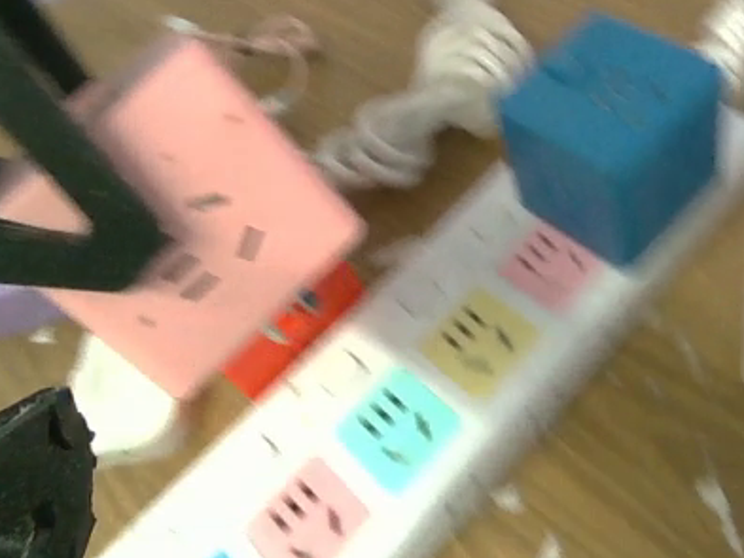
Suppose the blue socket block @ 612,123 gets nudged to the right in the picture; would it end up more centred?
Answer: no
Coming at the white power strip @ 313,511 from the side opposite the gripper: is that from the left or right in the image?
Answer: left
Which is horizontally closer to the left edge of the image, the white power strip or the blue socket block @ 612,123?
Answer: the white power strip
